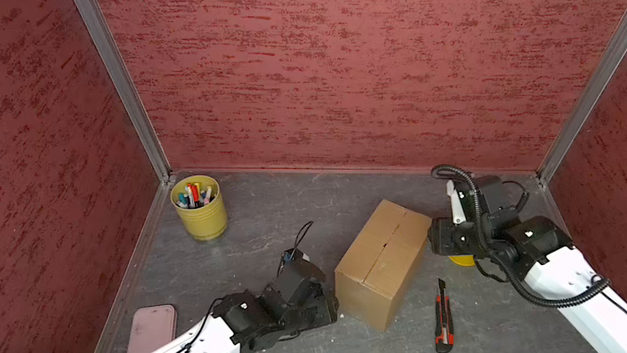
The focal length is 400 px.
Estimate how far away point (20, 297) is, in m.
0.704
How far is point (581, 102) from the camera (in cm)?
104.6
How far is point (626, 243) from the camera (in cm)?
93.5
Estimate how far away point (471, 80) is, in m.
1.012
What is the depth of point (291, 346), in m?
0.892
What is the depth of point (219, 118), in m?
1.109
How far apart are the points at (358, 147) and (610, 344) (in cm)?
85.6
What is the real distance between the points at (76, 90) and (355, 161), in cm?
73.2
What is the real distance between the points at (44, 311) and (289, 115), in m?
0.710
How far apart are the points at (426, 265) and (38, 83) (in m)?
0.920
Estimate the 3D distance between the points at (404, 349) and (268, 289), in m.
0.431
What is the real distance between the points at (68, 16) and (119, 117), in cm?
25.4
